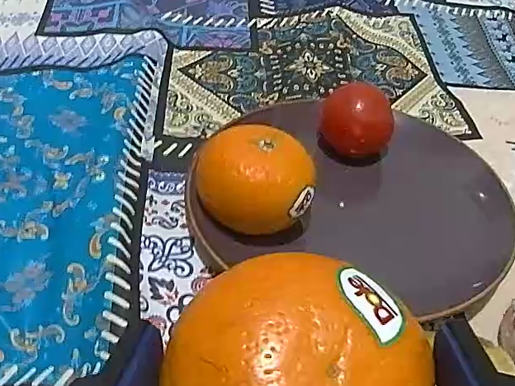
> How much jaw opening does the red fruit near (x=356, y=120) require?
4.7 cm
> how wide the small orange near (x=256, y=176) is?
6.2 cm
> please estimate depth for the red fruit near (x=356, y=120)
31.5 cm
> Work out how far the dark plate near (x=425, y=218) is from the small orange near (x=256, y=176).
11.2 cm
